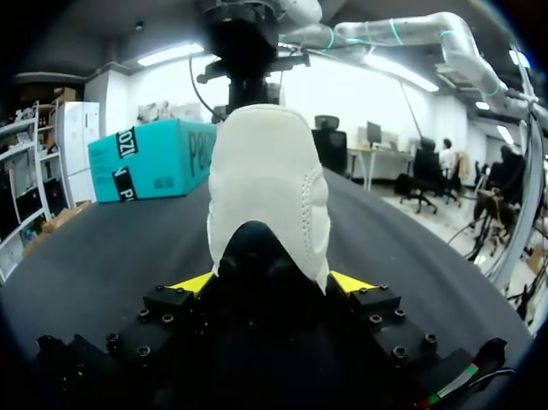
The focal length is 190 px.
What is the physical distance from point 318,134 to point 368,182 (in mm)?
1571

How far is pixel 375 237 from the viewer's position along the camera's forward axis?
0.195 meters

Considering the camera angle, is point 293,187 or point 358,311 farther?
point 293,187

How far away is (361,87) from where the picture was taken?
2659mm

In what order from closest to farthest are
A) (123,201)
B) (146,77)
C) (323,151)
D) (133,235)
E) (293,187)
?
(293,187), (133,235), (123,201), (323,151), (146,77)

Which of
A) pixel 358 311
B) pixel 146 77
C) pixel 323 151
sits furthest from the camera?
pixel 146 77

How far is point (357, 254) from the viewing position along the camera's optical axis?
6.61 inches

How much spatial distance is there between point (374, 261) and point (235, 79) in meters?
0.252

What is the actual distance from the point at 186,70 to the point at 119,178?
329.8 cm

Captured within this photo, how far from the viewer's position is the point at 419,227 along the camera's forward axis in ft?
0.693

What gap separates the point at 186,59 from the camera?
7.482ft

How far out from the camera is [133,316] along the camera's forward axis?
8.9 cm

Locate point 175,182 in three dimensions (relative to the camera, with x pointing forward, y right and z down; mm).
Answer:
(332, -194, -45)

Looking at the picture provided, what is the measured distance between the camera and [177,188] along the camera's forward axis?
0.337 meters

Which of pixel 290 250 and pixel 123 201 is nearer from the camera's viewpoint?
pixel 290 250

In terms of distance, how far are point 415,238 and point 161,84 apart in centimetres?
381.3

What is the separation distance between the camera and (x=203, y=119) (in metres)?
2.470

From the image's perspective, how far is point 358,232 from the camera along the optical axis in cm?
20.7

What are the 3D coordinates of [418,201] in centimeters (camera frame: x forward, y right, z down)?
(244.4, 240.7, -8.1)

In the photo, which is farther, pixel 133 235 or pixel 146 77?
pixel 146 77

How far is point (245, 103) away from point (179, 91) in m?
3.332

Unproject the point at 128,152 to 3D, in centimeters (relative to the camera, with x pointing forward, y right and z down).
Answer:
(29.1, -30.1, -11.2)

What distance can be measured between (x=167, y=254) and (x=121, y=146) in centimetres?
29.8
